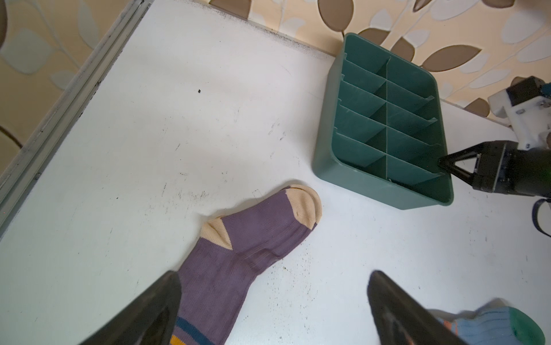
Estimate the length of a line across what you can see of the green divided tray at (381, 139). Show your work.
Physical span ≈ 29.7 cm
Edges: (379, 201), (403, 60)
Span in pixels = √((403 − 379)² + (201 − 60)²) = 143 px
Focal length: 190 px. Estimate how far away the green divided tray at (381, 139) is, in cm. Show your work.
Distance = focal length × physical span / span in pixels = 190 × 29.7 / 143 = 39.5 cm
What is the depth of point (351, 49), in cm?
41.7
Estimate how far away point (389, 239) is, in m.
0.36
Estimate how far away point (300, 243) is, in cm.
31.5
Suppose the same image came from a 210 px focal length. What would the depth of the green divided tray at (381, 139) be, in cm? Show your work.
Distance = focal length × physical span / span in pixels = 210 × 29.7 / 143 = 43.6 cm
